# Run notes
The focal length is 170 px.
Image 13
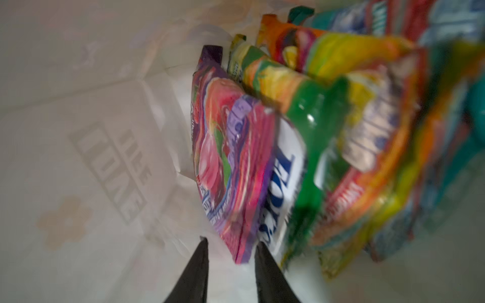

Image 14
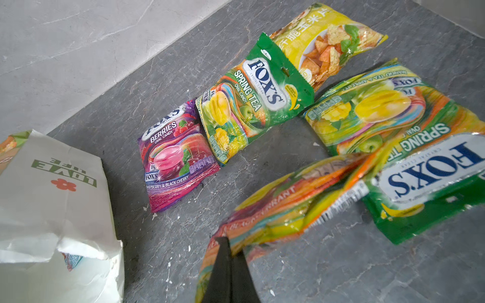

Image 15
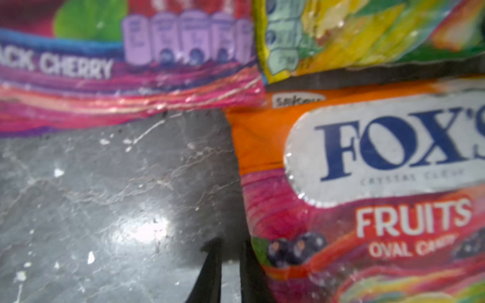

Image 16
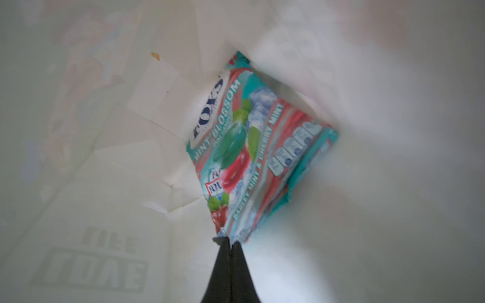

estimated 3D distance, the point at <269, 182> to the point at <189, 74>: 6 inches
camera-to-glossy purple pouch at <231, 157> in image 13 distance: 4 inches
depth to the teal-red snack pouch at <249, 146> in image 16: 6 inches
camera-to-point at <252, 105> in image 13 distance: 3 inches
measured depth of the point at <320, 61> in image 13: 3 inches
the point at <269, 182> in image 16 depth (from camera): 5 inches
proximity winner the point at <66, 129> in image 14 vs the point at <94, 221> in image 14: The point at <94, 221> in image 14
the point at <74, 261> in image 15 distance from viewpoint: 4 inches
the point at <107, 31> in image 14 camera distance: 15 inches
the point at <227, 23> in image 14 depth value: 15 inches
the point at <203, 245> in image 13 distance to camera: 3 inches
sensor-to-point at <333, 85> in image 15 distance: 3 inches
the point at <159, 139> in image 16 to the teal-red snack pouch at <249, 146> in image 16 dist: 6 inches
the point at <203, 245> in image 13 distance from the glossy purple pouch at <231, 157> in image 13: 2 inches
